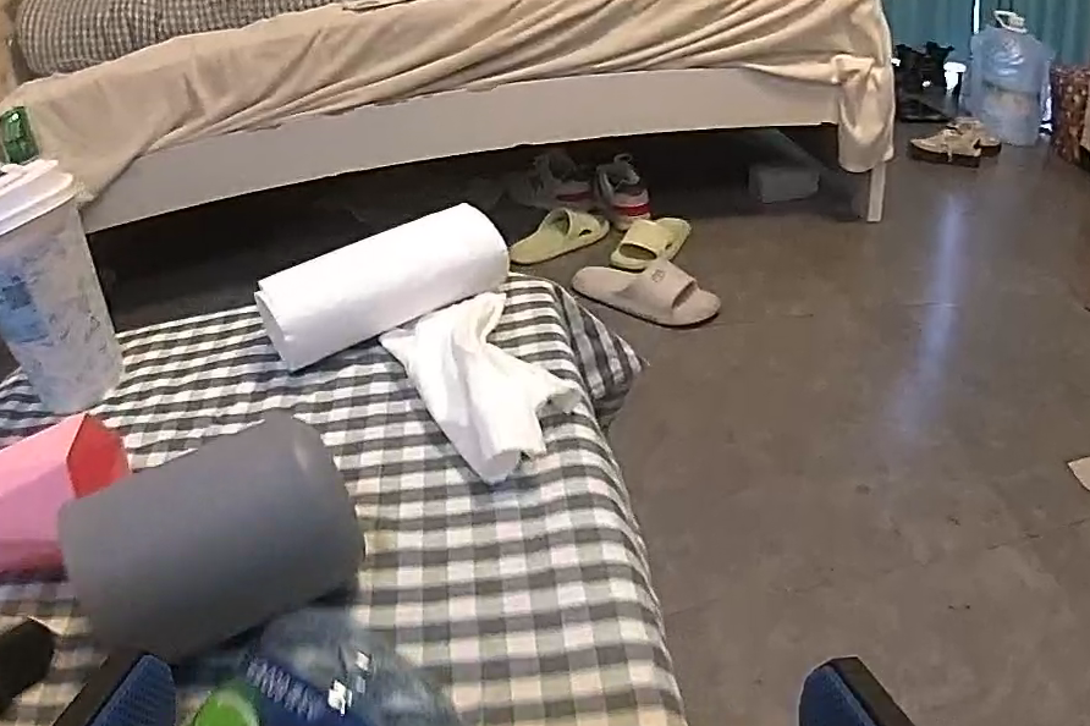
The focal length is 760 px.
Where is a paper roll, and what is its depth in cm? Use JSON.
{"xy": [324, 303], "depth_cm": 39.6}
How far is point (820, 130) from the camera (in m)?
1.628
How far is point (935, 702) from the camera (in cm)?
70.9
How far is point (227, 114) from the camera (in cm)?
136.3
